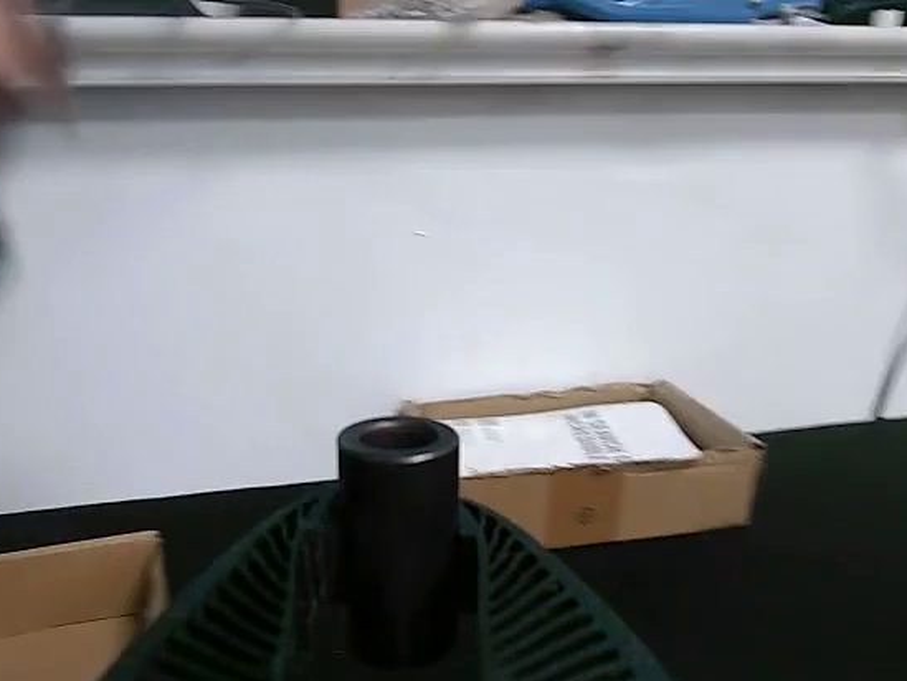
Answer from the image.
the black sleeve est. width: 1.9 cm
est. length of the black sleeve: 4.1 cm
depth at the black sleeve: 11.5 cm
